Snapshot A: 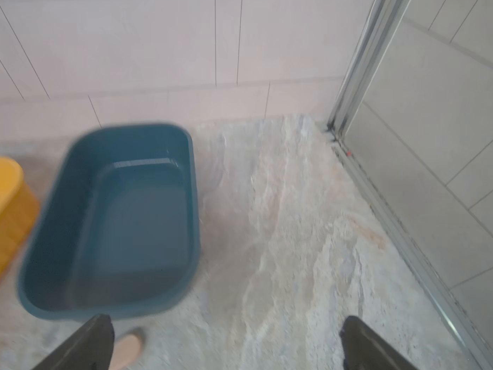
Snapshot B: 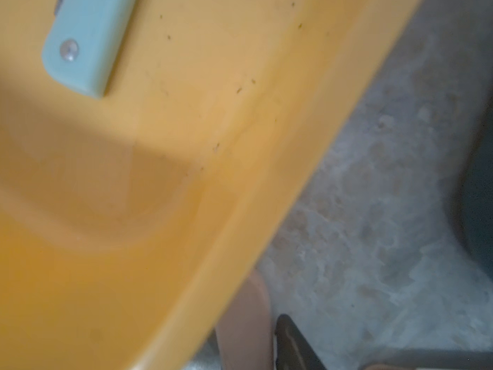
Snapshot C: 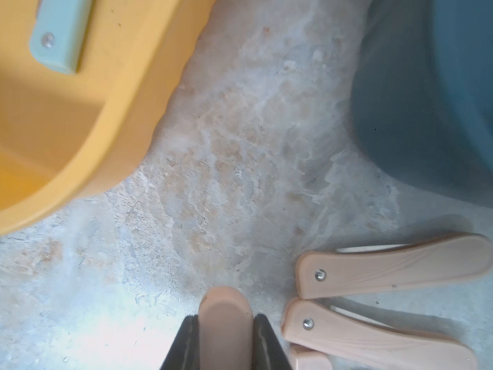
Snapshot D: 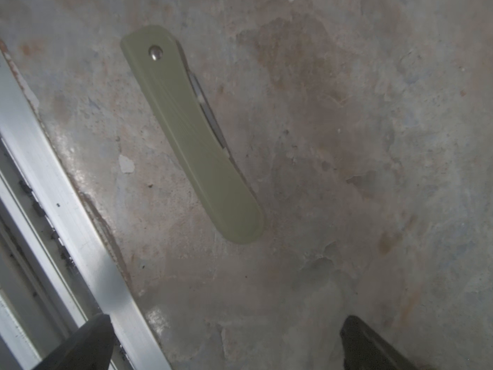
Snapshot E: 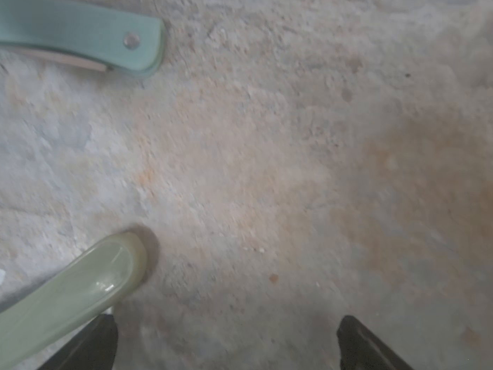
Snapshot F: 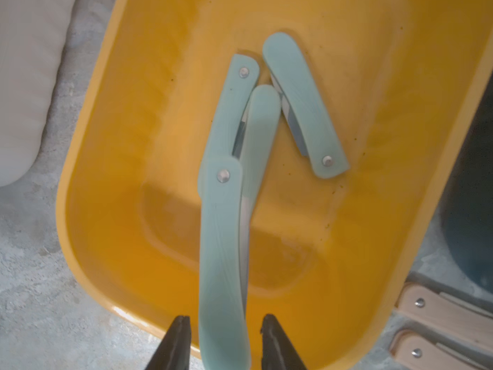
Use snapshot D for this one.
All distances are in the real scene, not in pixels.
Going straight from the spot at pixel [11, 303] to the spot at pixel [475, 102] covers 28.0 centimeters.
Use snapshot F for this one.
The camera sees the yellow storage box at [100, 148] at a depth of 13.1 centimeters.
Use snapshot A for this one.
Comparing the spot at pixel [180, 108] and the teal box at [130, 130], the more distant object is the spot at pixel [180, 108].
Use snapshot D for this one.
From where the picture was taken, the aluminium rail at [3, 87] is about 9.5 centimeters away.
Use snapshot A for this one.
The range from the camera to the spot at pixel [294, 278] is 28.0 centimeters.
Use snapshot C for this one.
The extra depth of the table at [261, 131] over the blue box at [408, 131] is 4.4 centimeters.
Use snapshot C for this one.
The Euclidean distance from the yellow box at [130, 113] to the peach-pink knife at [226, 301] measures 6.8 centimeters.
